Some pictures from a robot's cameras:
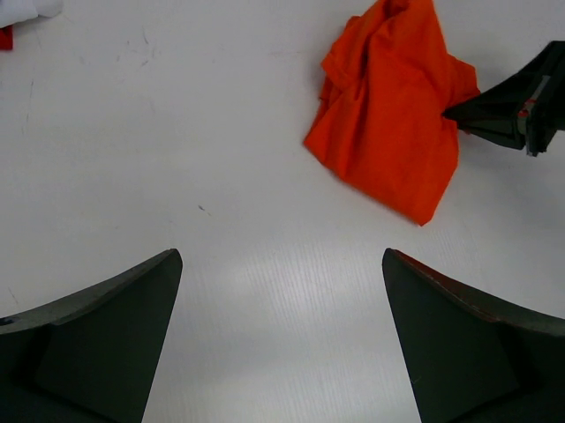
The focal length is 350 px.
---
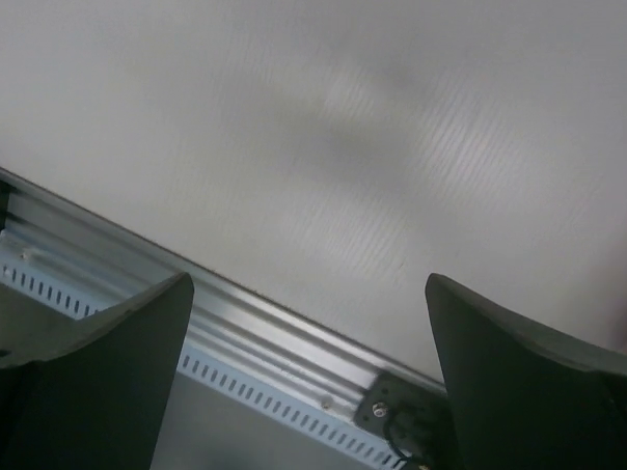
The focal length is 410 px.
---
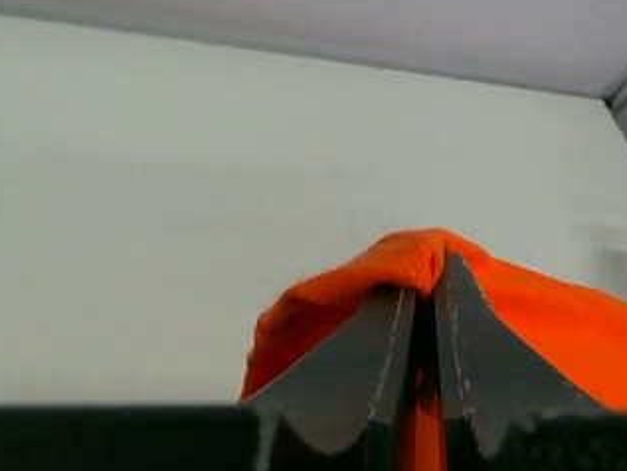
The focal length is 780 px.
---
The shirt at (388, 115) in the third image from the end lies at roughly 35.5 cm from the camera.
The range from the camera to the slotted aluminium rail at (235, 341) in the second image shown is 41.6 cm.
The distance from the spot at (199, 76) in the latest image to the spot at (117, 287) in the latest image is 28.1 cm.
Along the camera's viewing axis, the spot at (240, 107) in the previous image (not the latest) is 34.6 cm out.
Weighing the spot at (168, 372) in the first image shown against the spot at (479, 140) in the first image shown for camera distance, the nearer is the spot at (168, 372) in the first image shown.
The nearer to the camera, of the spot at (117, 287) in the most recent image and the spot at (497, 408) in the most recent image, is the spot at (497, 408) in the most recent image.
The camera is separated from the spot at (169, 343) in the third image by 65.6 cm.
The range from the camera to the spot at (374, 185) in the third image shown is 84.6 cm.
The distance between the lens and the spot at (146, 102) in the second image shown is 35.6 cm.
